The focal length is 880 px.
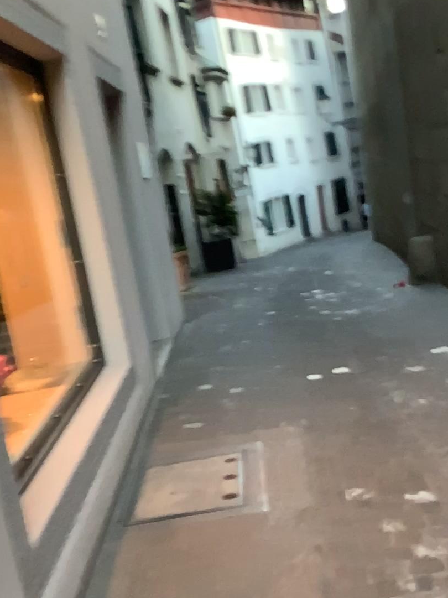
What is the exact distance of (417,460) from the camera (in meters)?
3.77

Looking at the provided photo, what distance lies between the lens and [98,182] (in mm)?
4892

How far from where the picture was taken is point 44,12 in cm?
395

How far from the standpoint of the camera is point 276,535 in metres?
3.23

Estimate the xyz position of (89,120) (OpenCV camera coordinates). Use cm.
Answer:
(-74, -99, 486)

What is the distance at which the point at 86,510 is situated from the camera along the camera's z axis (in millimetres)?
3171

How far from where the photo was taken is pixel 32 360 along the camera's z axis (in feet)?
13.9

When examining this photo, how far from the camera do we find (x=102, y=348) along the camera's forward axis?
190 inches

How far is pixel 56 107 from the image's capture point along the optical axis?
4.51 m

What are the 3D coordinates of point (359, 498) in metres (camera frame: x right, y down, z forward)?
(0.53, 0.78, 3.46)

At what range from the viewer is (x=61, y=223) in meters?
4.70
